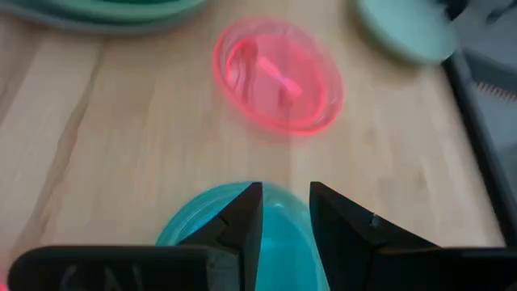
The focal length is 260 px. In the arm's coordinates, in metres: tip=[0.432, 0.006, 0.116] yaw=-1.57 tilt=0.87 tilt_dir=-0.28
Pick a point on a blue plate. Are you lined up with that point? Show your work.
Blue plate: at (289, 263)
Spot straight below the gripper: (224, 235)
Offset right in the picture ≈ 0.058 m
Offset up in the picture ≈ -0.020 m
Picture right, in the arm's axes = (cos(yaw), sin(yaw)) = (cos(-1.57), sin(-1.57)) = (0.001, -1.000)
Picture up, in the arm's axes = (-sin(yaw), cos(yaw)) = (1.000, 0.001)
Move = offset right × picture right + offset up × picture up = 0.058 × (0.001, -1.000) + (-0.020) × (1.000, 0.001) = (-0.020, -0.058) m
New position = tip + move = (0.432, 0.006) + (-0.020, -0.058) = (0.412, -0.052) m
Distance to move = √((-0.020)² + (-0.058)²) = 0.061 m
Lined up (within 0.02 m)? 0.061 ≥ 0.02, so no
